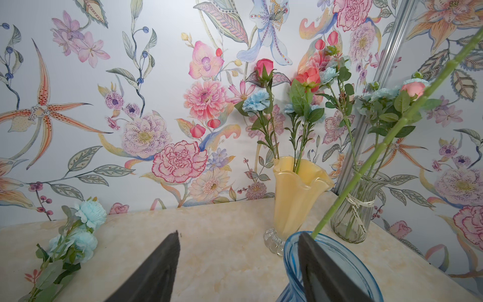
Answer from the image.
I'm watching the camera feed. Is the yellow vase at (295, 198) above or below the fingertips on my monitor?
Above
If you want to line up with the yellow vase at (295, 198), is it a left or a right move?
Right
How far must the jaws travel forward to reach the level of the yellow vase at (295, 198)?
22.8 cm
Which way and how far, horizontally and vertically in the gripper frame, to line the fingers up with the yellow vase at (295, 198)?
Right 12.6 cm and down 18.0 cm
